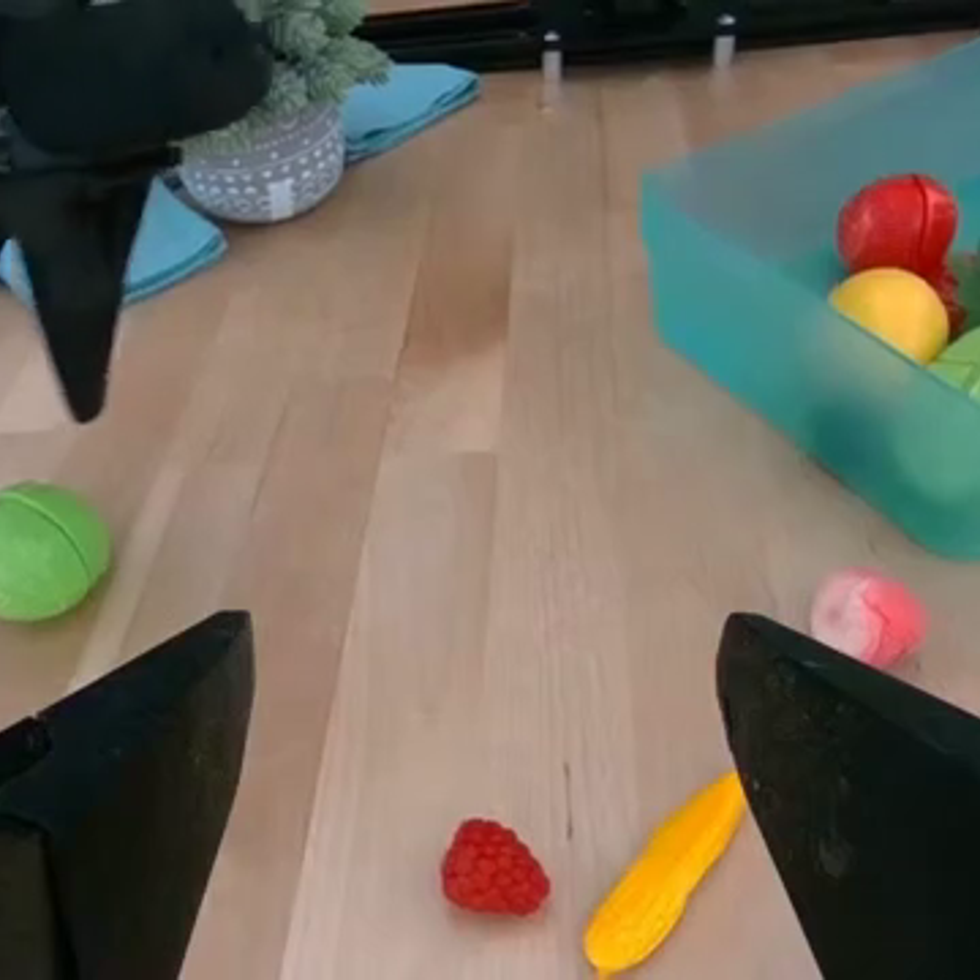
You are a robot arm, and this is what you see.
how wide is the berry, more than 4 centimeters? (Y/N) N
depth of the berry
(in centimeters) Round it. 22 centimeters
